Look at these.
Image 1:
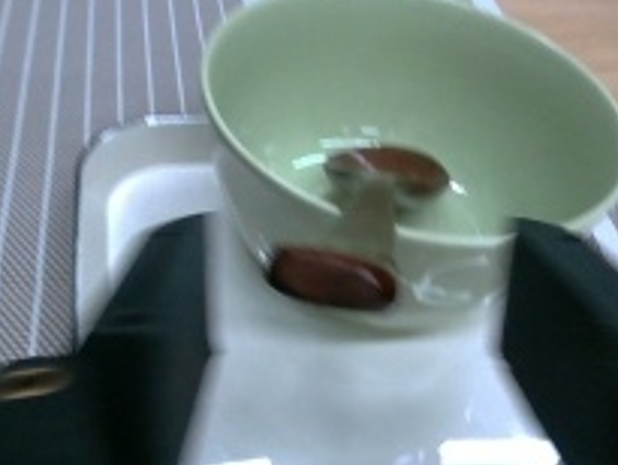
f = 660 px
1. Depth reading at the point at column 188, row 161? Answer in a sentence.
The range from the camera to the point at column 188, row 161 is 24 centimetres.
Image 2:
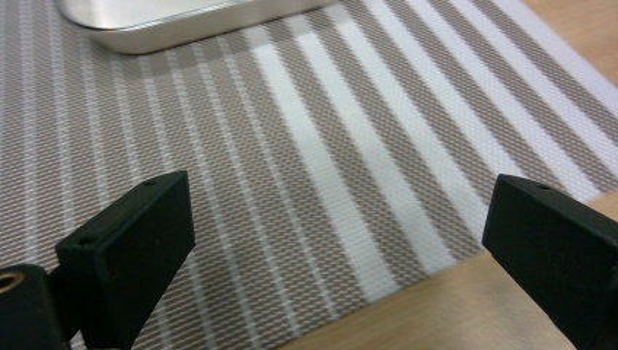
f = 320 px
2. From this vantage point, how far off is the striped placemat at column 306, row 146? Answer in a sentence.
The camera depth at the striped placemat at column 306, row 146 is 13 centimetres.
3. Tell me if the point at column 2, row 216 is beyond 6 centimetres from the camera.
yes
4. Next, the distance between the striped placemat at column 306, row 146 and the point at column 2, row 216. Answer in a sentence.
In the real scene, the striped placemat at column 306, row 146 and the point at column 2, row 216 are separated by 12 centimetres, point to point.
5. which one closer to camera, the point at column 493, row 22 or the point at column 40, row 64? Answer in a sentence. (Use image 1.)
Checking the point at column 493, row 22 against the point at column 40, row 64, the one with less depth is the point at column 493, row 22.
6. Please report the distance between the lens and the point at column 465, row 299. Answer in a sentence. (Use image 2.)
Measured from the camera, the point at column 465, row 299 is 10 centimetres away.
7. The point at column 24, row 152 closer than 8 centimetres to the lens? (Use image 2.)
no
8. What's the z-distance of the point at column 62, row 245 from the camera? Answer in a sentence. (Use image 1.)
The distance between the lens and the point at column 62, row 245 is 21 centimetres.
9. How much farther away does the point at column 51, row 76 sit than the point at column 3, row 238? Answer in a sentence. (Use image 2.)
Along the depth axis, the point at column 51, row 76 lies beyond the point at column 3, row 238 by 3 centimetres.
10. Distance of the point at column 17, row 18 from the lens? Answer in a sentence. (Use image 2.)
The range from the camera to the point at column 17, row 18 is 16 centimetres.
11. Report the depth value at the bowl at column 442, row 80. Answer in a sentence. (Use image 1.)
The camera sees the bowl at column 442, row 80 at a depth of 24 centimetres.
